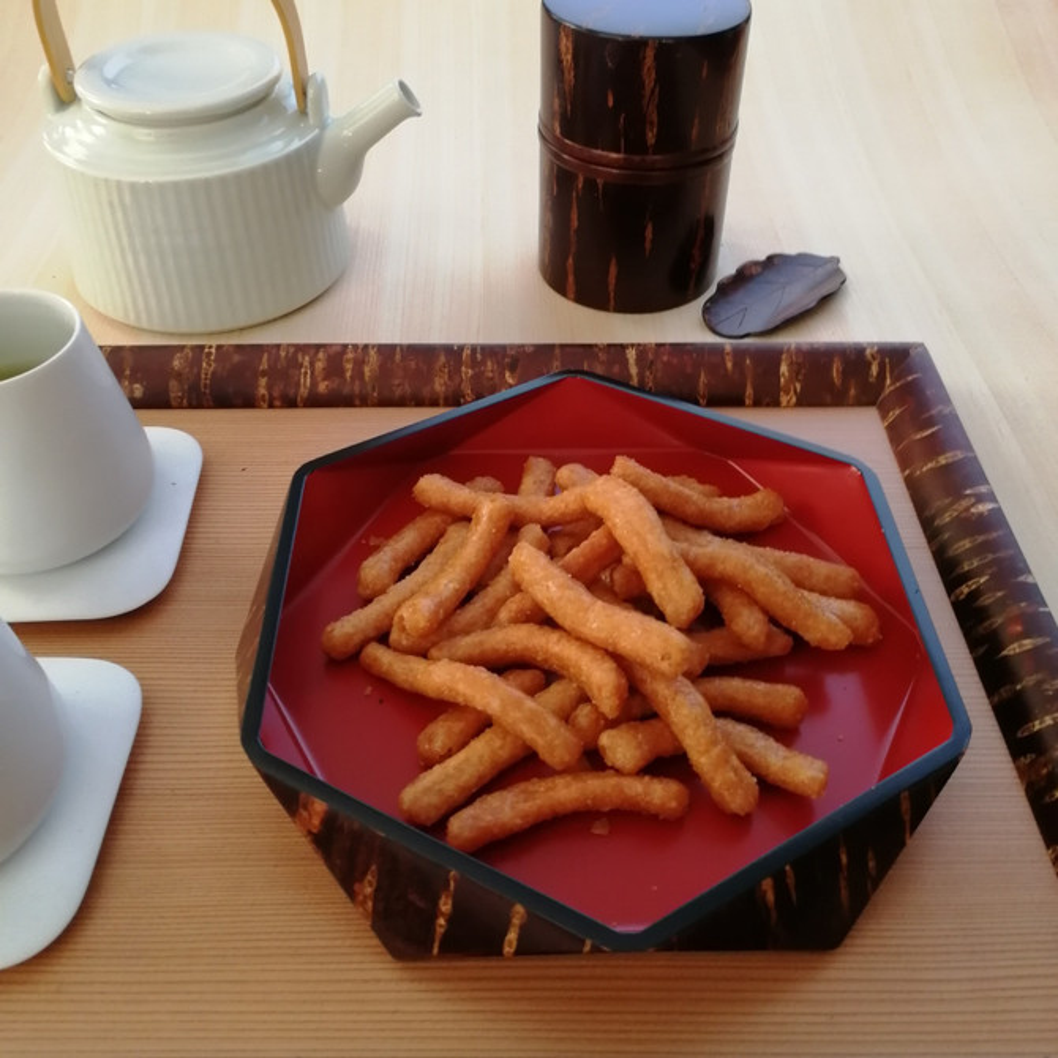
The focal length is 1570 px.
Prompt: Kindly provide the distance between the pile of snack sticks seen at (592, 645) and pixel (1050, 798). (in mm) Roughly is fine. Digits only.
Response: 135

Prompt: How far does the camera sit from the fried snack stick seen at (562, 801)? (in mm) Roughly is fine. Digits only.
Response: 420

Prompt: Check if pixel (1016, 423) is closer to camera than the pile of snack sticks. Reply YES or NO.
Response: NO

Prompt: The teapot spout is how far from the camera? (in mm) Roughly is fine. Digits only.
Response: 588

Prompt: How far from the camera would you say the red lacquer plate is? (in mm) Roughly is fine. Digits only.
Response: 421

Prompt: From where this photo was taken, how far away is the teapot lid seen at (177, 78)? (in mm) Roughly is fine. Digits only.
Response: 570

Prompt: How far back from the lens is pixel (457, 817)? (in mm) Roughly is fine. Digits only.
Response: 416

